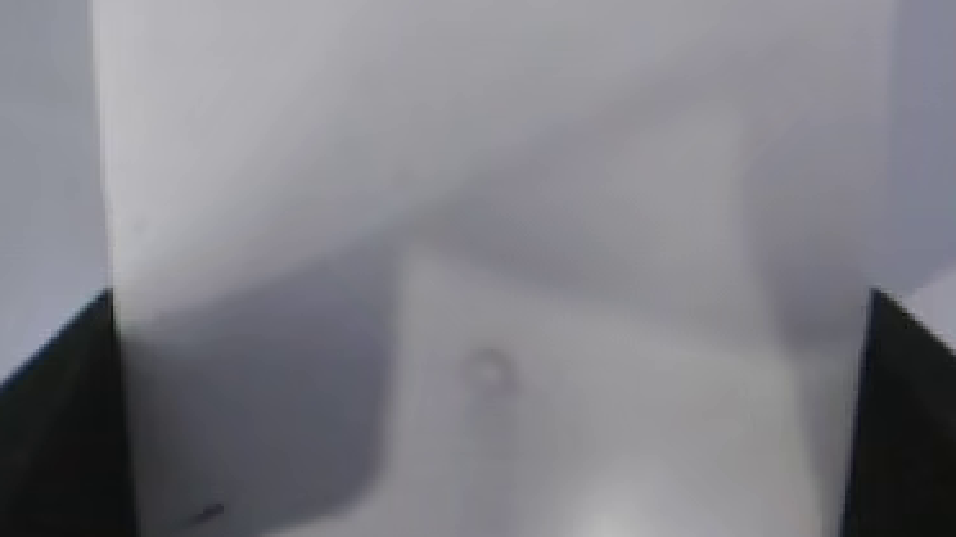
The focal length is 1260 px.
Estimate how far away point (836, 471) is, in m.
0.105
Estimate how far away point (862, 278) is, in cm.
9.7
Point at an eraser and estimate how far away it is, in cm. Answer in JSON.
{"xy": [492, 42], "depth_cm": 9.2}
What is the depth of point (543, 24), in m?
0.091
